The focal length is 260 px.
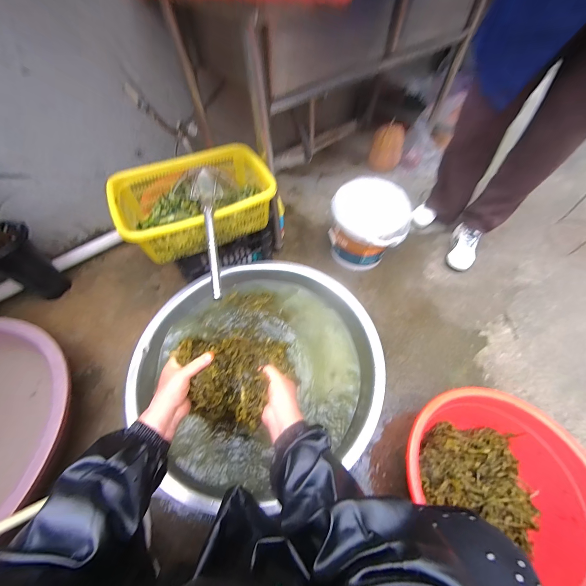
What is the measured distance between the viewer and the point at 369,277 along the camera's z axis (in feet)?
3.481

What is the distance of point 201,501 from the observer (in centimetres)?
67.7

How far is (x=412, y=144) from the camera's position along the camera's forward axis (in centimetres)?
145.1

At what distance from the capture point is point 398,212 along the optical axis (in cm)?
92.0

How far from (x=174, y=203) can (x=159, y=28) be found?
59.1cm

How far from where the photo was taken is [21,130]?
32.04 inches

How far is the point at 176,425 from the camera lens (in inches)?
16.23

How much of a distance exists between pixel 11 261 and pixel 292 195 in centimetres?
112.0

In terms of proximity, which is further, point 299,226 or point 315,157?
point 315,157

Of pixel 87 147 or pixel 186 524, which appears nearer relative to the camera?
pixel 186 524

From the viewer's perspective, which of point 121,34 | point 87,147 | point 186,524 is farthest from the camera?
point 87,147

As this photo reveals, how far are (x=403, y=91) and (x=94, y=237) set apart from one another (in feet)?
5.568

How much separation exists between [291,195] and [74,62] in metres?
0.892

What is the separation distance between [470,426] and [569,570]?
283mm

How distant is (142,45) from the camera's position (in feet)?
2.619

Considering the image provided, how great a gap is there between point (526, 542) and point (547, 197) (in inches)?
56.87

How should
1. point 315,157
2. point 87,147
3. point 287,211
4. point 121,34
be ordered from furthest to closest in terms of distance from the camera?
point 315,157 → point 287,211 → point 87,147 → point 121,34

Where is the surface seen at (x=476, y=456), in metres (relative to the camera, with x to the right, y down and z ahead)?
(0.462, 0.412, 0.654)

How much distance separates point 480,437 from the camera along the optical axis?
2.234 ft

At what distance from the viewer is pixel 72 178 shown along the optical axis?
0.967 m

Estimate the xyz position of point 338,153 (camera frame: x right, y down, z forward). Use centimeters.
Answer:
(26.3, -81.5, 151.4)

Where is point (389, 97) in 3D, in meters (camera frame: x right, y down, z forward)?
(0.533, -1.084, 1.436)

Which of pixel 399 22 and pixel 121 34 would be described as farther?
pixel 399 22
